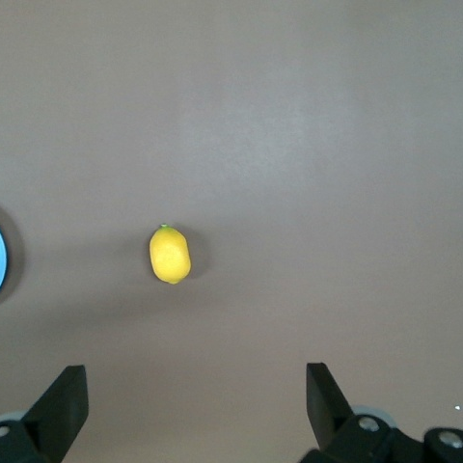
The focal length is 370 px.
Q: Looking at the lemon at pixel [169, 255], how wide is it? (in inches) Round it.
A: 2
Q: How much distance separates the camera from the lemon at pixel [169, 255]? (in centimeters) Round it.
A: 54
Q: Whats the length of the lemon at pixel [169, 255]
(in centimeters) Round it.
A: 9
